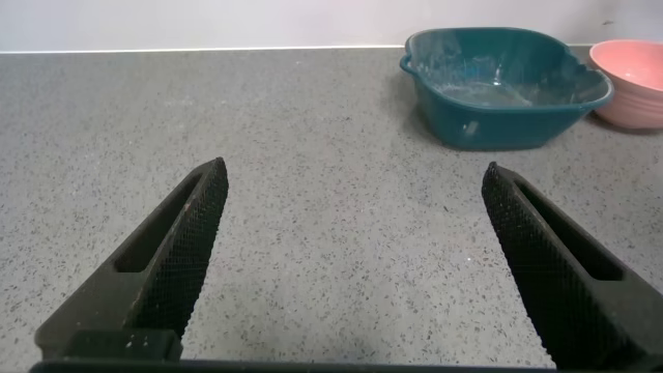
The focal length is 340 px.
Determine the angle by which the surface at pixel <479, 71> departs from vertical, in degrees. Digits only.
23
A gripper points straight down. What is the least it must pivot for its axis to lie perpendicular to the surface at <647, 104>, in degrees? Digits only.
68
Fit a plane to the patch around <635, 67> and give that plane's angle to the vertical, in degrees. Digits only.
30
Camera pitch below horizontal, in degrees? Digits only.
46
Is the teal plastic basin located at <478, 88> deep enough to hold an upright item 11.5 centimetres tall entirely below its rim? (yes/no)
No.
